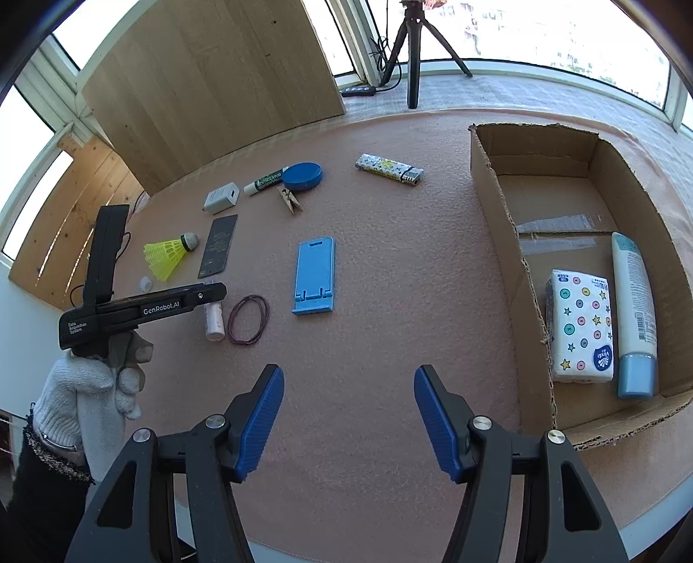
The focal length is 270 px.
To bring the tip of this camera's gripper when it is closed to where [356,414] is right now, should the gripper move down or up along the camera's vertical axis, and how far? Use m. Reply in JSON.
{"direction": "down", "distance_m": 0.049}

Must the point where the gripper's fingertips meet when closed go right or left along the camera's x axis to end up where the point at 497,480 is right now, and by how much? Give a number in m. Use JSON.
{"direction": "right", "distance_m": 0.037}

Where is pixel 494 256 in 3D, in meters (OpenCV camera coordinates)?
(0.126, -0.038, 0.204)

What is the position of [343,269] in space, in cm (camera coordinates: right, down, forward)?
(-0.4, -2.9, 24.5)

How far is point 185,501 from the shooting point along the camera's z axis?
195mm

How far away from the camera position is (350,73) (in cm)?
41.2

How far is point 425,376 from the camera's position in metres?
0.101

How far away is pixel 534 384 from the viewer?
0.409ft

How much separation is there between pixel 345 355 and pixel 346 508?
0.414 ft

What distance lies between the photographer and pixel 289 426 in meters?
0.202

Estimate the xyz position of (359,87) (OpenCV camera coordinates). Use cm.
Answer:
(2.3, -40.3, 38.8)

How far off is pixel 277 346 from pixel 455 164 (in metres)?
0.268

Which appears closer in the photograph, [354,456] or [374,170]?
[354,456]

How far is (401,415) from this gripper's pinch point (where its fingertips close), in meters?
0.079

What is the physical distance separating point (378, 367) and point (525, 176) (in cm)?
24.9

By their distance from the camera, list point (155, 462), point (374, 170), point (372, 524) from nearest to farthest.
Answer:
point (155, 462) < point (372, 524) < point (374, 170)

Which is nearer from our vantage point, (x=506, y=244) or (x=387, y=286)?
(x=506, y=244)

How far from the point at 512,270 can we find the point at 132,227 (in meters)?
0.773

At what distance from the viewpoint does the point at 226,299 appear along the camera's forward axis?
0.279 metres

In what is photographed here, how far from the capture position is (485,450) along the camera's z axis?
0.060 m

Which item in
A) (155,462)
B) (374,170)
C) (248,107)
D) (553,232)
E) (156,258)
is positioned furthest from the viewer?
(248,107)

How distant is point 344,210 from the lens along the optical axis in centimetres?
27.5

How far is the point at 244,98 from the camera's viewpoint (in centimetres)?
34.8

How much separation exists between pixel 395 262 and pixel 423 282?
1.26 inches

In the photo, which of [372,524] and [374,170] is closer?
[372,524]

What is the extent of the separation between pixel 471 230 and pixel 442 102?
0.273 meters

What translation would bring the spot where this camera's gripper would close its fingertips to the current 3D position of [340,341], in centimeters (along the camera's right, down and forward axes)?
(-0.7, -0.4, 8.9)
